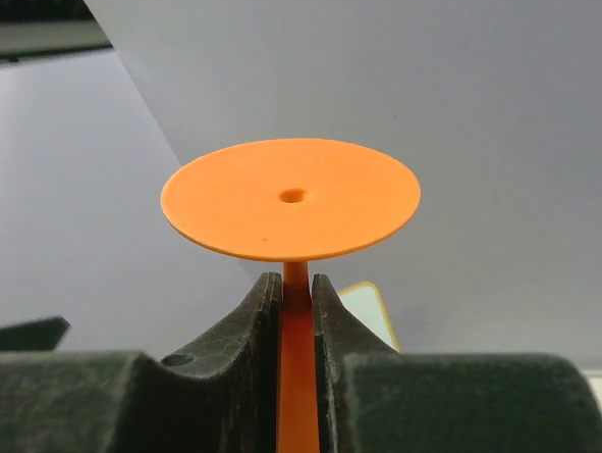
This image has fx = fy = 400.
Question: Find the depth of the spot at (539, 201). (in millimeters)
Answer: 555 millimeters

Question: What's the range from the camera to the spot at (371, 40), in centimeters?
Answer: 58.6 centimeters

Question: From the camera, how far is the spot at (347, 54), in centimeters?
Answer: 61.7 centimeters

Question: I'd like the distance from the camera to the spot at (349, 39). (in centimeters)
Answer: 60.3 centimeters

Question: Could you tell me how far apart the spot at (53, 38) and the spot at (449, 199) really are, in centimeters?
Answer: 306.6 centimeters

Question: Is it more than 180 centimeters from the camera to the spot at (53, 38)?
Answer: yes

